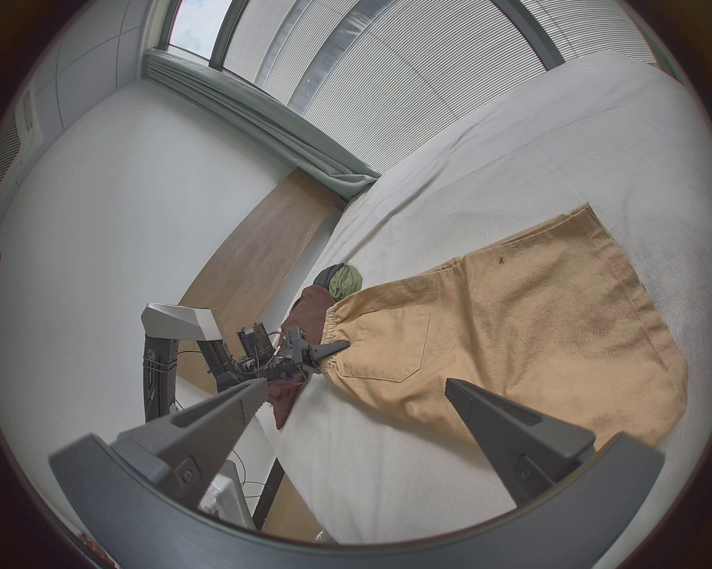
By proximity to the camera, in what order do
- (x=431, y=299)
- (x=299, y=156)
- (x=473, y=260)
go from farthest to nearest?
(x=299, y=156) > (x=431, y=299) > (x=473, y=260)

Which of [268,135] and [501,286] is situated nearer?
[501,286]

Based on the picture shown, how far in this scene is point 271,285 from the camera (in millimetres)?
967

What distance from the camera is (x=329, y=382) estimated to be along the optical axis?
1.247 ft

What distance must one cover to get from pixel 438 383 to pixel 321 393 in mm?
284

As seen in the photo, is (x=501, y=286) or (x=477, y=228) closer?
(x=501, y=286)

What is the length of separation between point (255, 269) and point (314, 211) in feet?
1.878

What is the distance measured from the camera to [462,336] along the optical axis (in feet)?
0.684

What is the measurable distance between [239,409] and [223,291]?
96.8cm

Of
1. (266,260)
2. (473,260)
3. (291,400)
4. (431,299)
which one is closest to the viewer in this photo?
(473,260)

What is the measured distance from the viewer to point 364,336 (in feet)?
1.069

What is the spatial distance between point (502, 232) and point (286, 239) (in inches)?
41.90

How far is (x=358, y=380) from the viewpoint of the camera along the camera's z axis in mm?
262

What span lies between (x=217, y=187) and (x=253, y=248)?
1.557ft

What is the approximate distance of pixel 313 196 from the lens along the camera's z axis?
126.0cm

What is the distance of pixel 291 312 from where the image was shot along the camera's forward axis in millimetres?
626

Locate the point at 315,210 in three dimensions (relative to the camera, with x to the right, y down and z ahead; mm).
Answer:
(-274, -506, 1246)

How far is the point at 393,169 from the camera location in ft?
3.349

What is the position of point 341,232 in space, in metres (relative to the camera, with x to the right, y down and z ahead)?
(-0.073, -0.285, 1.009)

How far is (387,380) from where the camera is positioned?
0.227m

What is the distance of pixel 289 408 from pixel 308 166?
52.94 inches

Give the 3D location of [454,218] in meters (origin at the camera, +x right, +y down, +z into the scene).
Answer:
(0.204, -0.137, 0.357)

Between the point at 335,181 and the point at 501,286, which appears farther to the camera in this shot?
the point at 335,181
